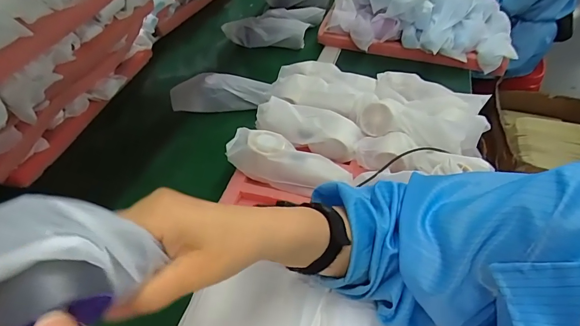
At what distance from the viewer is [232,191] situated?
20.51 inches

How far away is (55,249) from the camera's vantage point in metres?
0.153

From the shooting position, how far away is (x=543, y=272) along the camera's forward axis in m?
0.233

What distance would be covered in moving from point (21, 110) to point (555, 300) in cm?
61.2

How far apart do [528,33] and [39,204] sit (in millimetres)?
1544

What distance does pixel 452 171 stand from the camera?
474mm

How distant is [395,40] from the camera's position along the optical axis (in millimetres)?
860

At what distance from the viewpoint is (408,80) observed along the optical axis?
2.119ft

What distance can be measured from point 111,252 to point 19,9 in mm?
467

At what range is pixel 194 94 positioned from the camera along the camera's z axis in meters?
0.664

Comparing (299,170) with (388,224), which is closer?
(388,224)

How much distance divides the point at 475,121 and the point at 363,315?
1.070 feet

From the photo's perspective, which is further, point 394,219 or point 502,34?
point 502,34

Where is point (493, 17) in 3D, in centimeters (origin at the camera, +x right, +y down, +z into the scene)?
(47.5, -33.9, 84.9)

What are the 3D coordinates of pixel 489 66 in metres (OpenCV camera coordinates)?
(0.433, -0.209, 0.788)

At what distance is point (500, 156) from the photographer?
113.1cm

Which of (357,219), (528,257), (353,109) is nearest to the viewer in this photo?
(528,257)

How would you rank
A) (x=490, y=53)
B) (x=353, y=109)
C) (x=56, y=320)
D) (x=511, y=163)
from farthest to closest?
1. (x=511, y=163)
2. (x=490, y=53)
3. (x=353, y=109)
4. (x=56, y=320)

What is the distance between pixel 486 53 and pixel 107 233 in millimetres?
835

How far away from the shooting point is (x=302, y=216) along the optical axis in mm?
310

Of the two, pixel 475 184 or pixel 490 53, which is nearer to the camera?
pixel 475 184

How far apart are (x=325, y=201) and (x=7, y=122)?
16.87 inches

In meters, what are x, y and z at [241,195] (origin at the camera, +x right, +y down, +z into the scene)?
(-0.068, 0.046, 0.513)
